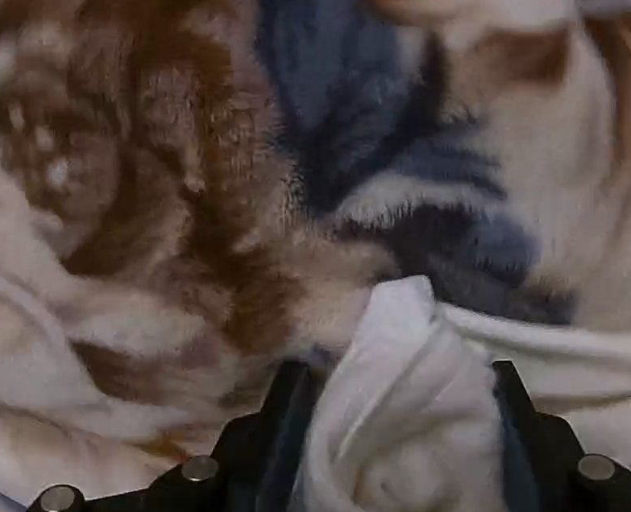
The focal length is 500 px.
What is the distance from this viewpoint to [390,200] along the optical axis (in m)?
0.109

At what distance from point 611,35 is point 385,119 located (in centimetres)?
5.9

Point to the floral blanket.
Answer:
[132, 84]

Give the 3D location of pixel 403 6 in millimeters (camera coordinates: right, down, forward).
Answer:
(17, -52, 94)

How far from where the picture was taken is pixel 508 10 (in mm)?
93

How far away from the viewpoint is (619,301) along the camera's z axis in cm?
11.6

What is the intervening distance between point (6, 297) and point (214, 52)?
0.265 feet

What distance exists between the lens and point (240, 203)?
108mm

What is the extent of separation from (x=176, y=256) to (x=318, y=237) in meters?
0.032

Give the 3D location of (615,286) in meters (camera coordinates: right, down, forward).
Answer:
(0.078, 0.009, 0.115)

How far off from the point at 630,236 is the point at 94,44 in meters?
0.138

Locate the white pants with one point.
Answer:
(414, 423)

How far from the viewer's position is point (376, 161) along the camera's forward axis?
106 millimetres

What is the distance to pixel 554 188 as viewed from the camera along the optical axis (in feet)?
0.350

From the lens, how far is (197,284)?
112mm

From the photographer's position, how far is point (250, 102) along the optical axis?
4.05 inches
